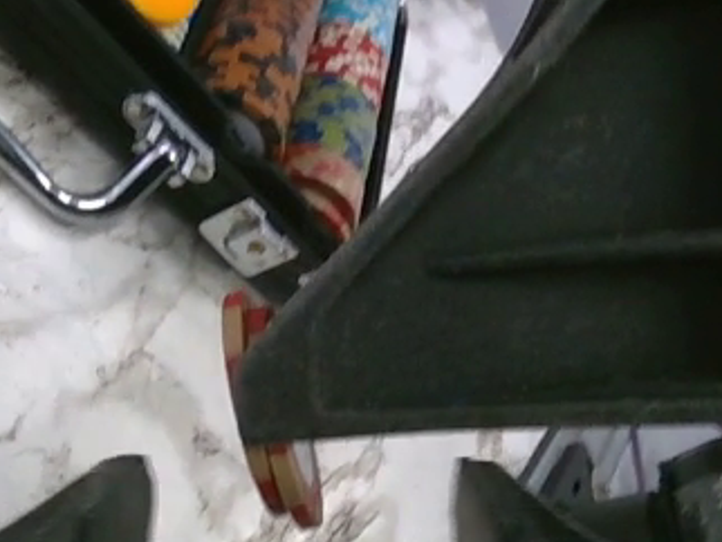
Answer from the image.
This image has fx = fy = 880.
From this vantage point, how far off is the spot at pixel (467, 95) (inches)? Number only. 24.0
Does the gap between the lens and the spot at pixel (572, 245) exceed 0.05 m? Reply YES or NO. YES.
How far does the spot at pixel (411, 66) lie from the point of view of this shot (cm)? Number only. 54.2
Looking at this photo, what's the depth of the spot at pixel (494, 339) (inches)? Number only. 5.0
